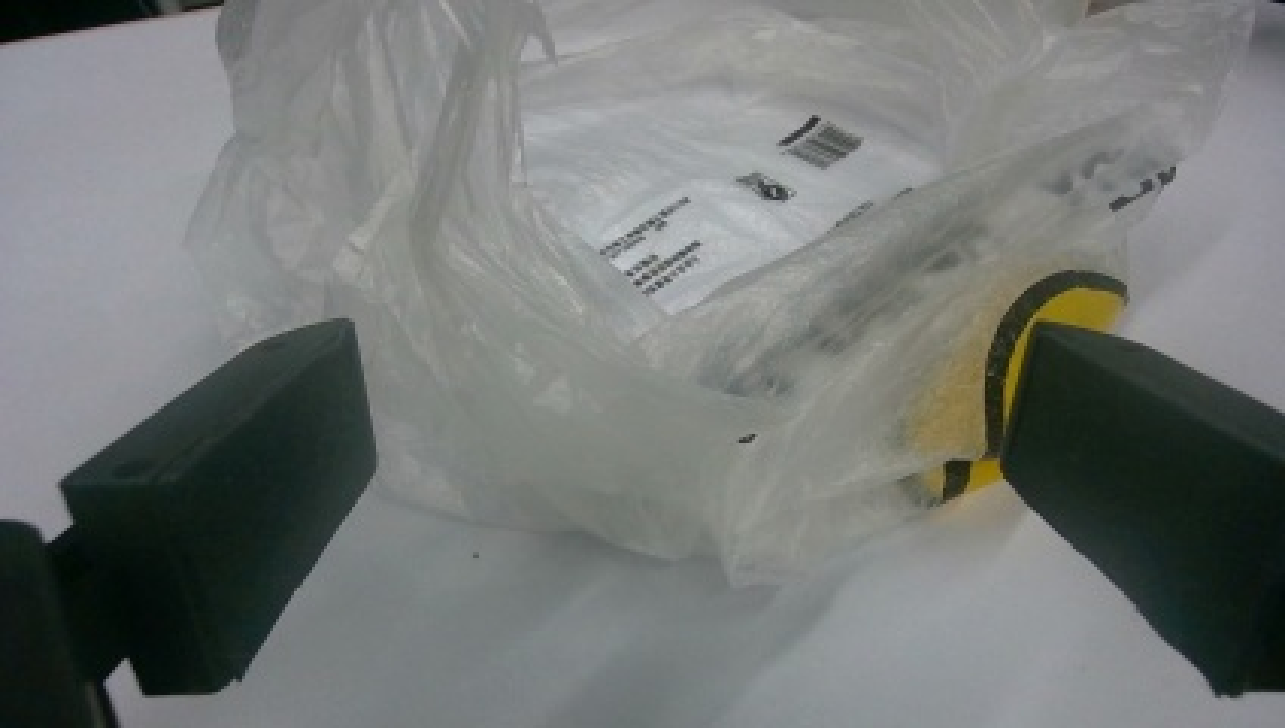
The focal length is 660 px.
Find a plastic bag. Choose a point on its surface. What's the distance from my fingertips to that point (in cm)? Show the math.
Where the fingertips would meet: at (701, 375), depth: about 11.2 cm
Plastic bag: at (680, 247), depth: about 24.0 cm
Ahead = object depth - fingertip depth = 24.0 - 11.2 = 12.8 cm
Right of the fingertips: about 0.4 cm
Down from the fingertips: about -4.5 cm
Distance = sqrt(ahead^2 + right^2 + down^2) = sqrt(12.8^2 + 0.4^2 + (-4.5)^2) = 13.6 cm
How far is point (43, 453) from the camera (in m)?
0.16
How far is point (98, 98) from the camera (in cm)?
28.5
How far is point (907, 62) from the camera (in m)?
0.33
